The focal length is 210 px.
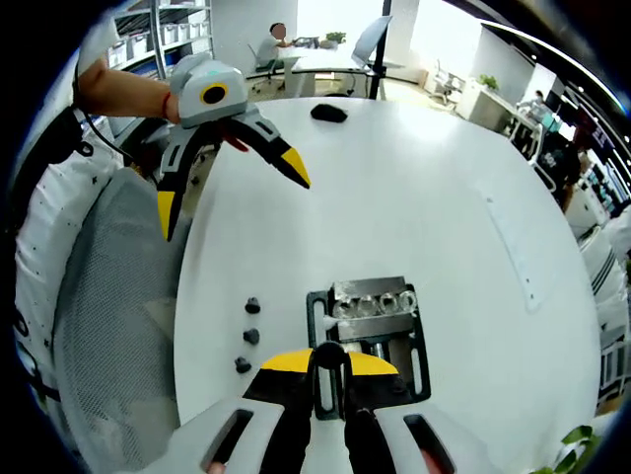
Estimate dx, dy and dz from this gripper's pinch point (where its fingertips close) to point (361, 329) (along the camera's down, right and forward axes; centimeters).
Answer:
(1.0, 3.0, 6.3)

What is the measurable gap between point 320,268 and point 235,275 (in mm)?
113

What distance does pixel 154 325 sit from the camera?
0.204 m

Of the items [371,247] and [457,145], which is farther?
[457,145]

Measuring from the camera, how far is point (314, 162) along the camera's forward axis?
36.7 centimetres

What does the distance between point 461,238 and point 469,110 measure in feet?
12.631

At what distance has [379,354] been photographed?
0.603 feet

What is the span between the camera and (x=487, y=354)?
0.694ft

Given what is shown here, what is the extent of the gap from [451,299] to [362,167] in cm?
27.6

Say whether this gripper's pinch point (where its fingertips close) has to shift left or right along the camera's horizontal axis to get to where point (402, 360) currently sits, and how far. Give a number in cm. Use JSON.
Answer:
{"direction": "right", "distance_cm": 7.6}

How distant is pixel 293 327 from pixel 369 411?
0.613ft

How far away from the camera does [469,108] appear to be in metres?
2.291

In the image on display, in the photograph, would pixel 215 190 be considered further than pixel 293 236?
Yes

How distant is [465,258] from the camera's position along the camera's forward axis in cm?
28.5

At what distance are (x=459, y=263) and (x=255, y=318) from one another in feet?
0.994

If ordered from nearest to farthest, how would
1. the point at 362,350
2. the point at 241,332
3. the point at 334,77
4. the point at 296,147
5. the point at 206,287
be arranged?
the point at 362,350
the point at 241,332
the point at 206,287
the point at 296,147
the point at 334,77

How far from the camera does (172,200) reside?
157 millimetres

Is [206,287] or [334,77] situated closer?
[206,287]

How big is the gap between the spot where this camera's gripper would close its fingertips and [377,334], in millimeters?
78

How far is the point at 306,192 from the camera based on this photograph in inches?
12.93

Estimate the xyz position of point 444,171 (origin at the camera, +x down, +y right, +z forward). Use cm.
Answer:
(-18.3, 26.4, 39.0)

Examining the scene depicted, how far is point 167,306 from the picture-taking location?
0.773 feet

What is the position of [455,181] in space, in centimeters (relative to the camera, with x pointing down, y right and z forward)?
(-15.8, 28.3, 37.8)

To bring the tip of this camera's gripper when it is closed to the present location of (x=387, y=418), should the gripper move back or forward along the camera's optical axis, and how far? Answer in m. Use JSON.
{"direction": "back", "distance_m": 0.078}

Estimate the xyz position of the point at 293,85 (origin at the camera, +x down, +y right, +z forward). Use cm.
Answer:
(-208.9, -40.5, 197.4)

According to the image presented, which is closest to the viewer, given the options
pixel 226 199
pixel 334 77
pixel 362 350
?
pixel 362 350
